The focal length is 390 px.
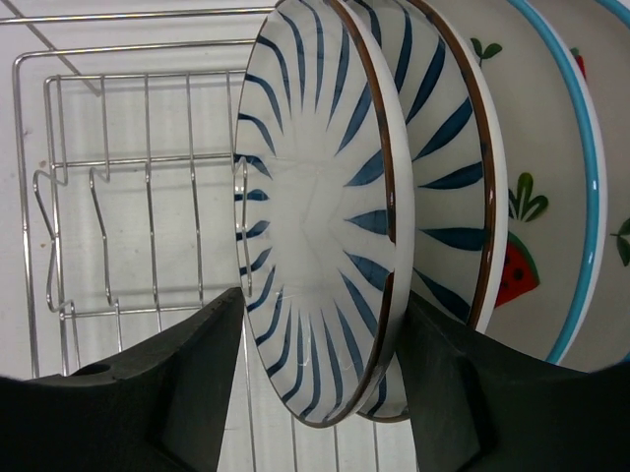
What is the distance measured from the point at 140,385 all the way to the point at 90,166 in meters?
0.29

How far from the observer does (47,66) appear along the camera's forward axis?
0.30 m

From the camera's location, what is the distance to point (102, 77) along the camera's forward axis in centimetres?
29.9

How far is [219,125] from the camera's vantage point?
0.30 metres

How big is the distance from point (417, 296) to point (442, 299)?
10mm

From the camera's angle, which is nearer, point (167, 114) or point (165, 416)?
point (165, 416)

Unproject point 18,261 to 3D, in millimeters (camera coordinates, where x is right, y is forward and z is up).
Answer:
(-234, 296, -17)

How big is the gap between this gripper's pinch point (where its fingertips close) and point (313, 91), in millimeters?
96

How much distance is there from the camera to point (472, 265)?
119 mm

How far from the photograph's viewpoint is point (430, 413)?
0.10 meters

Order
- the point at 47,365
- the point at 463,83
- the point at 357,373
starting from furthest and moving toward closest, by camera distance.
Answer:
the point at 47,365, the point at 357,373, the point at 463,83

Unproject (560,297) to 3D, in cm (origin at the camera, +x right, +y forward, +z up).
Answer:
(7.6, 12.1, -1.8)

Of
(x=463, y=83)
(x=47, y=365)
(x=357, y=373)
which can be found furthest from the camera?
(x=47, y=365)

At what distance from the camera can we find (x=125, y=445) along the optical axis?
0.203ft

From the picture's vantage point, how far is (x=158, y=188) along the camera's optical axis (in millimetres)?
302

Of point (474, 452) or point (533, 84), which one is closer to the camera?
point (474, 452)

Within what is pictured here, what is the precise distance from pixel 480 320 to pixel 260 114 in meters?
0.17

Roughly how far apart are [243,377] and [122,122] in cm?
22.2

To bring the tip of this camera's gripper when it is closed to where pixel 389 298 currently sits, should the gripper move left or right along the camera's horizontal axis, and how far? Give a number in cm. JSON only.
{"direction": "right", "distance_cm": 2.4}

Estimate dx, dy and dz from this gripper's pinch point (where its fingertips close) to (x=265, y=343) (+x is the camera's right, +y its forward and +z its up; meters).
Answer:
(-0.031, 0.088, -0.041)

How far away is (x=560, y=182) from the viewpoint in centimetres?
12.0

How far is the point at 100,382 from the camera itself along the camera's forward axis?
64 millimetres

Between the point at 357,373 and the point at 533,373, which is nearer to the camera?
the point at 533,373

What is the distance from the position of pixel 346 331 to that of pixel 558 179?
95mm

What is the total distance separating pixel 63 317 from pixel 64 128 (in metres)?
0.15

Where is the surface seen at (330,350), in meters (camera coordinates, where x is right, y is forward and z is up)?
(0.005, 0.174, -0.050)

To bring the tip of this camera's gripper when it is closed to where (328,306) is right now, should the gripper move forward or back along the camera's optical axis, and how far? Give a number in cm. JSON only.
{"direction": "forward", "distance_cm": 2.9}
